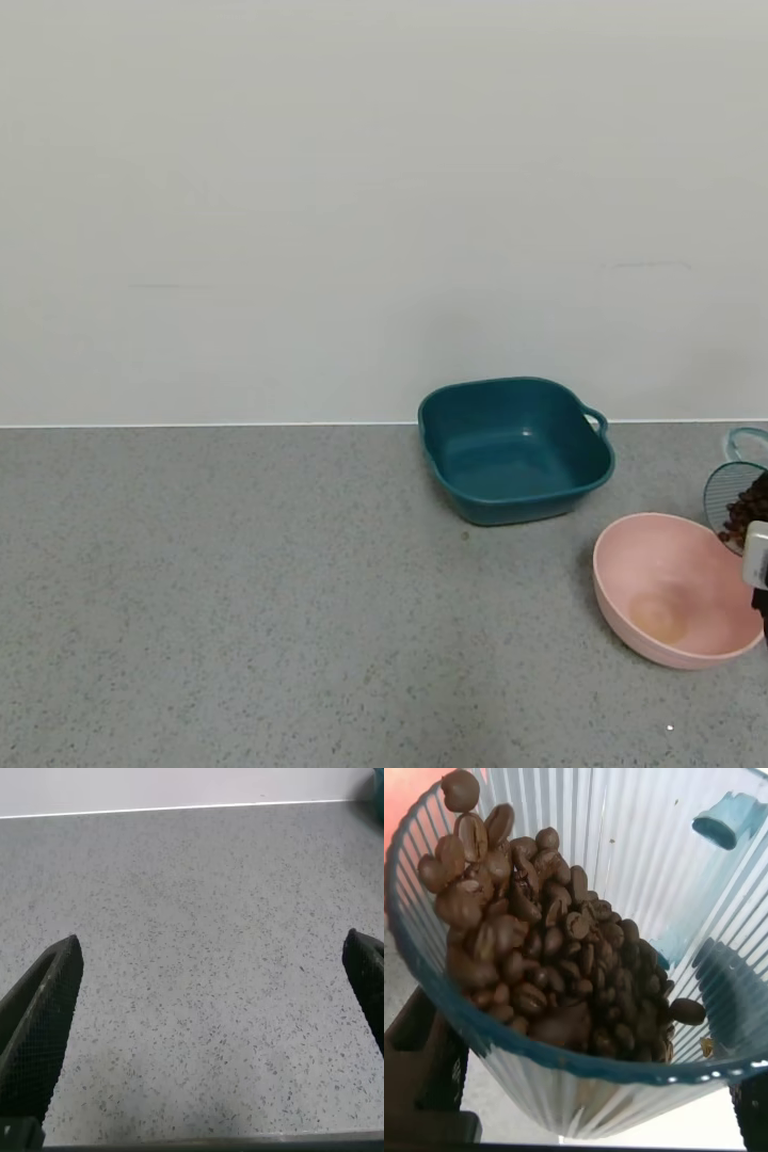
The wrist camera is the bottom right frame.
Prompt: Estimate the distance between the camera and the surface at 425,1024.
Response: Roughly 8.4 centimeters.

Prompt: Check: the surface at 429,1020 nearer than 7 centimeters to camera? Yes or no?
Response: No.

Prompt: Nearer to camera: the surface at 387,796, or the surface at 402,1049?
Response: The surface at 402,1049.

